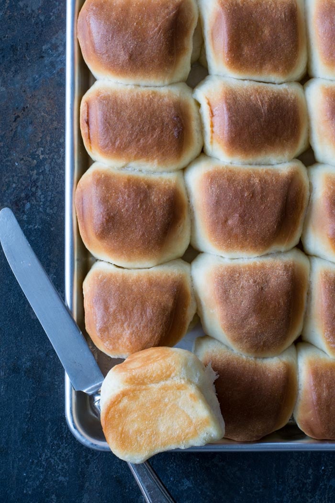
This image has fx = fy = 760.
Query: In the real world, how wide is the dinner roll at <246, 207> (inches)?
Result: 2.9 in
